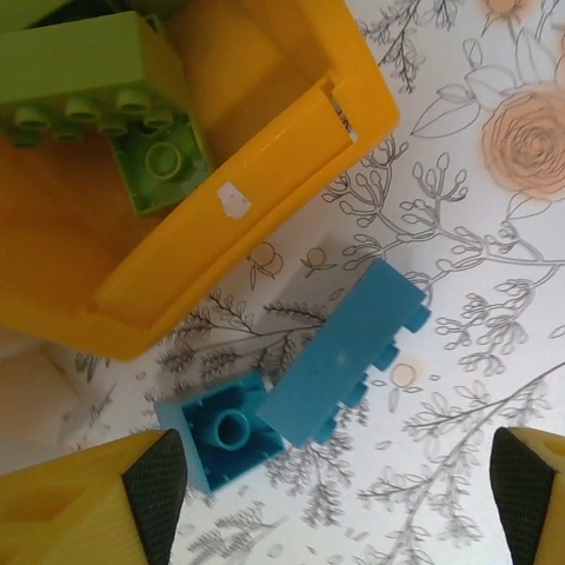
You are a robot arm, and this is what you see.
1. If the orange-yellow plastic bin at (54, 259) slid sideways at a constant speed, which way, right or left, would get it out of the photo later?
right
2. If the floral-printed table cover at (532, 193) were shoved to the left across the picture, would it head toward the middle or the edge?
the middle
